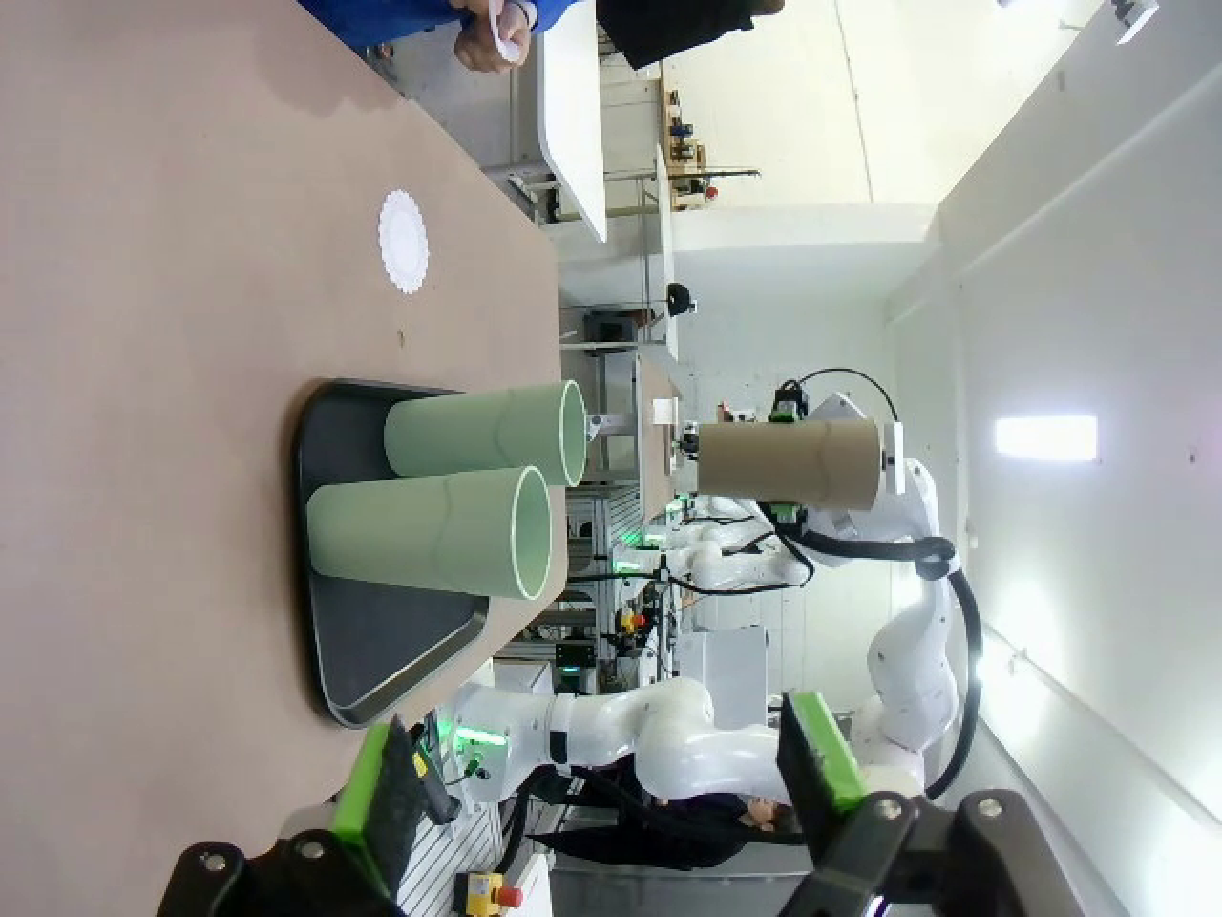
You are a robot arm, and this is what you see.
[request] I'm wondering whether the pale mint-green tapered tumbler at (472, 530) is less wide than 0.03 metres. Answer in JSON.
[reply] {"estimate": false}
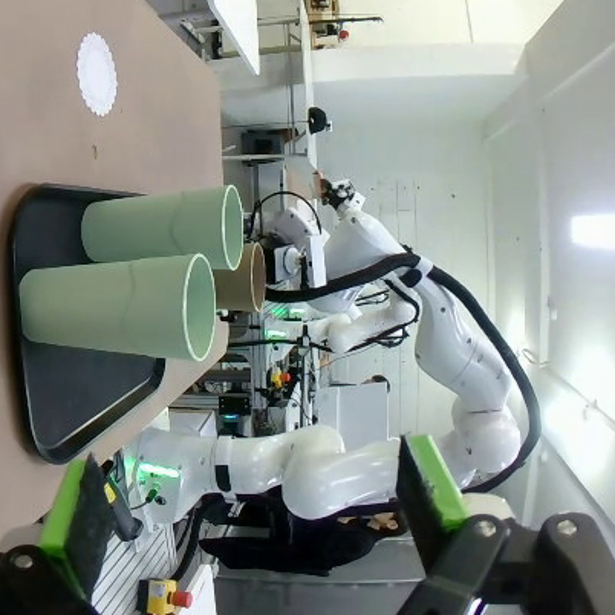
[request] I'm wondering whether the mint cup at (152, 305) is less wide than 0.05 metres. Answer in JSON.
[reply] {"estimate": false}
